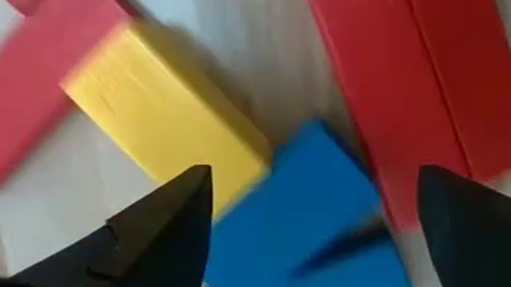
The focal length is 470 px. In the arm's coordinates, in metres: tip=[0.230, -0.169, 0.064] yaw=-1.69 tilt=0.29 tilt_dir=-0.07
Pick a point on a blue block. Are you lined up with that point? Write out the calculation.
Blue block: at (313, 201)
Spot straight below the gripper: (303, 162)
Gap right in the picture ≈ 0.004 m
Gap up in the picture ≈ -0.014 m
Picture right, in the arm's axes = (cos(yaw), sin(yaw)) = (cos(-1.69), sin(-1.69)) = (-0.119, -0.993)
Picture up, in the arm's axes = (-sin(yaw), cos(yaw)) = (0.993, -0.119)
Move = gap right * picture right + gap up * picture up = 0.004 * (-0.119, -0.993) + (-0.014) * (0.993, -0.119) = (-0.014, -0.002) m
New position = tip + move = (0.230, -0.169) + (-0.014, -0.002) = (0.216, -0.171) m
Length of the move = sqrt((-0.014)^2 + (-0.002)^2) = 0.014 m
Lined up (within 0.02 m)? 0.014 < 0.02, so yes
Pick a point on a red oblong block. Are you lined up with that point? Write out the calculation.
Red oblong block: at (12, 102)
Spot straight below the gripper: (303, 162)
Gap right in the picture ≈ -0.095 m
Gap up in the picture ≈ 0.018 m
Picture right, in the arm's axes = (cos(yaw), sin(yaw)) = (cos(-1.69), sin(-1.69)) = (-0.119, -0.993)
Picture up, in the arm's axes = (-sin(yaw), cos(yaw)) = (0.993, -0.119)
Move = gap right * picture right + gap up * picture up = -0.095 * (-0.119, -0.993) + 0.018 * (0.993, -0.119) = (0.029, 0.092) m
New position = tip + move = (0.230, -0.169) + (0.029, 0.092) = (0.259, -0.077) m
Length of the move = sqrt(0.029^2 + 0.092^2) = 0.096 m
Lined up (within 0.02 m)? 0.096 >= 0.02, so no
